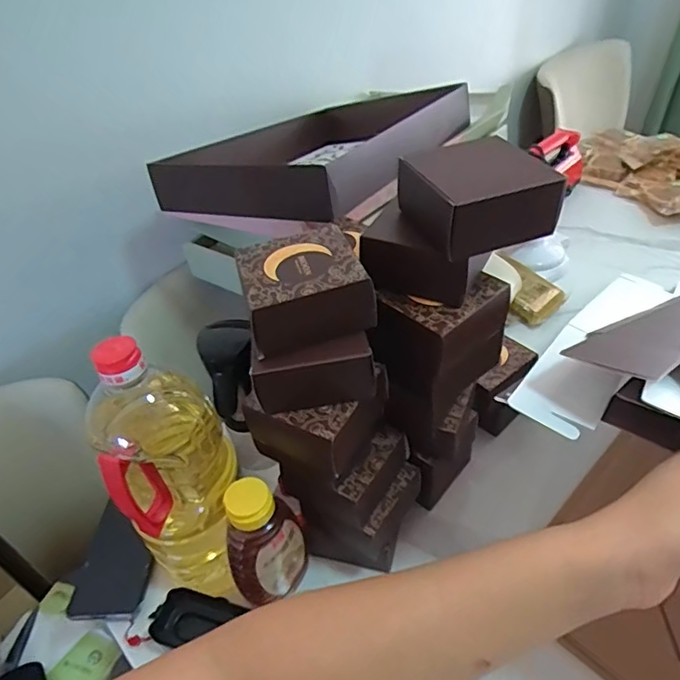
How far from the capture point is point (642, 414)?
357mm

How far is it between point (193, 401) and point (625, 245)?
2.537ft

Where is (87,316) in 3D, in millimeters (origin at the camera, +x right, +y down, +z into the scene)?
(-392, -36, 835)

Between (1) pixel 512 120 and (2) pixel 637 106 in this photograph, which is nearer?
(1) pixel 512 120

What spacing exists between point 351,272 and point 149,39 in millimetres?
370

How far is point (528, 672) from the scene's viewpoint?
44.2 cm

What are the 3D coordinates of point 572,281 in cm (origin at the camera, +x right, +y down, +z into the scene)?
(35.9, -9.0, 83.2)

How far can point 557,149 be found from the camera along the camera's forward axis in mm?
978

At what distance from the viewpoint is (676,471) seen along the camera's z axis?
0.305 metres

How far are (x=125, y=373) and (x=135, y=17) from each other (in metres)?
0.347

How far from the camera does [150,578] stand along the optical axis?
1.837 ft

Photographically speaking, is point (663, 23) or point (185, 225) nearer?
point (185, 225)

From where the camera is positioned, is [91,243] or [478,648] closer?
[478,648]

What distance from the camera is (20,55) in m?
0.324

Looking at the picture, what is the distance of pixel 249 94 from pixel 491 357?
0.595 m

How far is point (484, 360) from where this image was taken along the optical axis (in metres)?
0.476

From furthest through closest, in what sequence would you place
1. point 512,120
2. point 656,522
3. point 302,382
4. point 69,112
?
1. point 512,120
2. point 69,112
3. point 302,382
4. point 656,522

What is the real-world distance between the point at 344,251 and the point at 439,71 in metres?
0.969

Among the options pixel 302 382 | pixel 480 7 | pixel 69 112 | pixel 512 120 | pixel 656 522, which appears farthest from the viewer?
pixel 512 120

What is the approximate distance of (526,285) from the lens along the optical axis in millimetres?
804

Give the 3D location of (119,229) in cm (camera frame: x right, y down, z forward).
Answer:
(-29.9, -15.0, 73.2)

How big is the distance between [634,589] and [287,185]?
607 millimetres

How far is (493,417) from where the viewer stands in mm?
630
